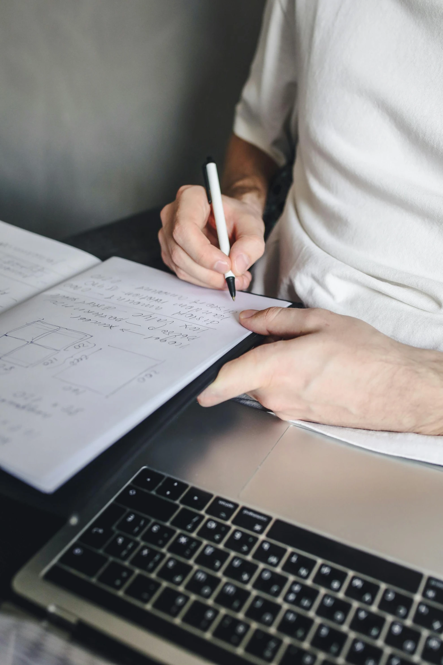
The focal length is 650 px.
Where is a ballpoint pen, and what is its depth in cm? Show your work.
Location: (218, 215)
Endpoints: (208, 157), (234, 299)
Apparent size = sqrt((234 - 208)**2 + (299 - 157)**2) = 144 px
Actual size ~ 12.4 cm
Distance from the camera = focal length * actual size / apparent size = 650 * 12.4 / 144 = 56.0 cm
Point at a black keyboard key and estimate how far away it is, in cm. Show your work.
Location: (345, 555)
Endpoints: (270, 527), (420, 583)
Apparent size = sqrt((420 - 270)**2 + (583 - 527)**2) = 160 px
Actual size ~ 9.0 cm
Distance from the camera = focal length * actual size / apparent size = 650 * 9.0 / 160 = 36.6 cm
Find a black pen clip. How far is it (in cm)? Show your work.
Location: (206, 179)
Endpoints: (207, 158), (210, 205)
Apparent size = sqrt((210 - 207)**2 + (205 - 158)**2) = 47 px
Actual size ~ 4.1 cm
Distance from the camera = focal length * actual size / apparent size = 650 * 4.1 / 47 = 56.7 cm
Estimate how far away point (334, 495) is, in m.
0.406
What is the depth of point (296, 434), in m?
0.452
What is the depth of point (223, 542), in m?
0.371
